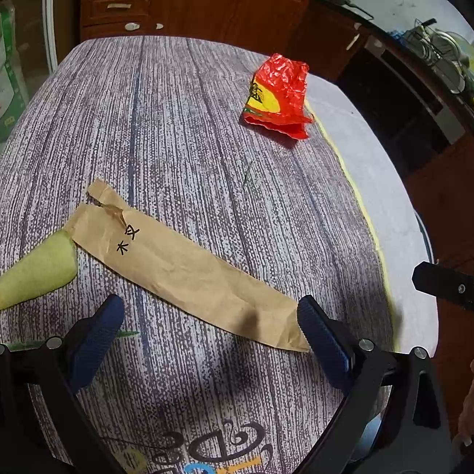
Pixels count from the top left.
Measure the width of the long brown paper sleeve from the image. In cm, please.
3.9 centimetres
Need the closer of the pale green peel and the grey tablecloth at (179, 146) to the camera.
the pale green peel
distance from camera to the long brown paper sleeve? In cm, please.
12.9 centimetres
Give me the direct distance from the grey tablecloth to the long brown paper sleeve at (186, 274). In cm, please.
11.2 centimetres
